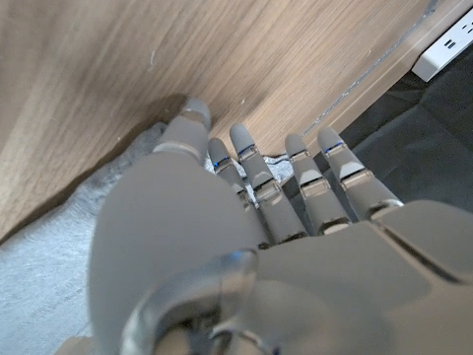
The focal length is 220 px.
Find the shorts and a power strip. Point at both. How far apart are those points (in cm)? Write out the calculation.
Shorts: pixel (25, 286), depth ~ 18.0 cm
Power strip: pixel (464, 35), depth ~ 43.9 cm
Offset in the image plane ~ 73.0 cm
Depth offset = 43.9 - 18.0 = 25.9 cm
Total distance = sqrt(offset in the image plane**2 + depth offset**2) = sqrt(73.0**2 + 25.9**2) = 77.5 cm
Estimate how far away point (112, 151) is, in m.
0.141
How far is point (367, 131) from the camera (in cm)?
57.0
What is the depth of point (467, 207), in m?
0.476
